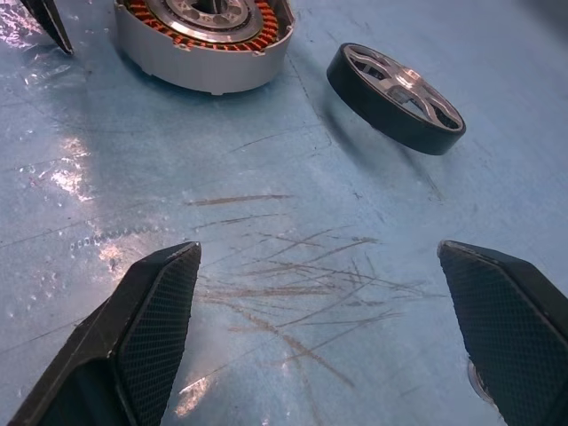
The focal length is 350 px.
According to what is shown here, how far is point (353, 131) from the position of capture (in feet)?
0.672

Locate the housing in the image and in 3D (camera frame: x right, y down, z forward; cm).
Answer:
[205, 40], at (-3.6, -8.3, 16.6)

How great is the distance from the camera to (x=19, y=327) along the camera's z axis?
112mm

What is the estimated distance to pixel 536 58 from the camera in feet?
1.096

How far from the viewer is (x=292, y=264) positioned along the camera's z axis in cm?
15.1

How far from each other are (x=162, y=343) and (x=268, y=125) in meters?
0.138

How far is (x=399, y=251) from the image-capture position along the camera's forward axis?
0.170 meters

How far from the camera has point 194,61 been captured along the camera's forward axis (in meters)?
0.162

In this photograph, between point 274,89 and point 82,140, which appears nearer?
point 82,140

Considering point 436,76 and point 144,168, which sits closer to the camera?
point 144,168

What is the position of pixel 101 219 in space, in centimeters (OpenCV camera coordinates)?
(-7.1, 0.2, 13.7)

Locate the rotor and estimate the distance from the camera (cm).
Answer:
[395, 98], 17.8 cm

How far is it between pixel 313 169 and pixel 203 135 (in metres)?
0.058

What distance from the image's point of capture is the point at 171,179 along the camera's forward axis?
15.5 centimetres

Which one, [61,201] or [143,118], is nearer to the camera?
[61,201]

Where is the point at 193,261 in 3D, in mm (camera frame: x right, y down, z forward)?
(-24, 13, 96)

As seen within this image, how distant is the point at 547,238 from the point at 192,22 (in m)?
0.232

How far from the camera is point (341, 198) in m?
0.177

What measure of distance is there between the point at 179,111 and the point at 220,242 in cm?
7.5
